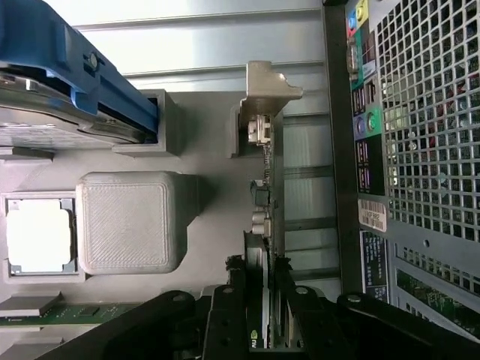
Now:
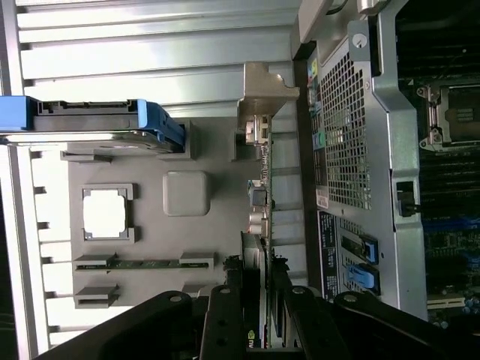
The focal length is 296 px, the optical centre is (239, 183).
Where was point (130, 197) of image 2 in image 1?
[79, 211]
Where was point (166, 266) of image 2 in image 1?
hidden
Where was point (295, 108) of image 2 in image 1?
[327, 78]
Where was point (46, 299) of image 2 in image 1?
out of view
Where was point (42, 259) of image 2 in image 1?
out of view
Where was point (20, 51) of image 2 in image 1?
out of view
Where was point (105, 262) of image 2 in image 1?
[38, 312]
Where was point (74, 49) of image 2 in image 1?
out of view
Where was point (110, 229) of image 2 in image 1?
[49, 259]
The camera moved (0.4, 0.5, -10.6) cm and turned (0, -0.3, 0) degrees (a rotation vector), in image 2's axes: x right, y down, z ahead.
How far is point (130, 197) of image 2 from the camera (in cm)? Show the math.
Same point in image 1: (79, 211)
Lens distortion: small
With the camera's turn undone = (79, 211) rotated by (0, 0.3, 0) degrees = (81, 211)
Shift in x = 81 - 130 = -49 px
Pixels from centre = 81 - 239 = -158 px
Depth = (focal length × move right - pixels from centre × move ahead) / shift = (296 × 0.4 - (-158) × (-10.6)) / (-49) = (118.4 - 1674.8) / (-49) = -1556.4 / (-49) = 31.8 cm
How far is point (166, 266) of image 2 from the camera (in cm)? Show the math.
Same point in image 1: hidden, so can't triangulate
Depth by eye ≈ 30.5 cm
